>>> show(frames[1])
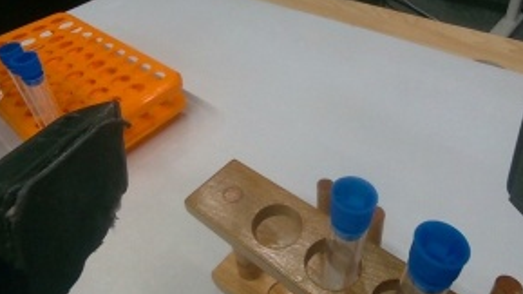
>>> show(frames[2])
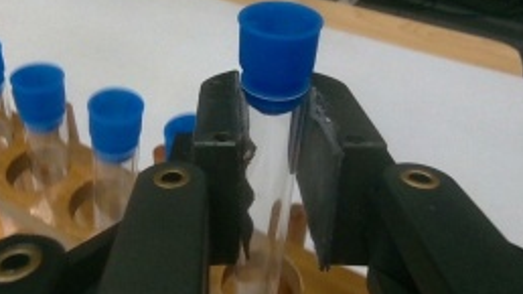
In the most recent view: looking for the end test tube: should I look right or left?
left
